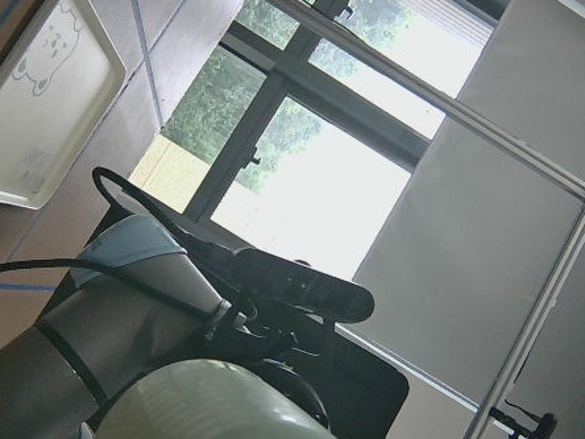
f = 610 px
Query: Which lies at the greater depth: pixel (81,321) or pixel (312,427)?
Result: pixel (81,321)
Query: When you look at this picture and think about how far things are from the camera, which would you say is nearer, pixel (225,0) or pixel (161,400)?
Result: pixel (161,400)
Query: Estimate the camera's range to pixel (112,426).
Result: approx. 27.4 centimetres
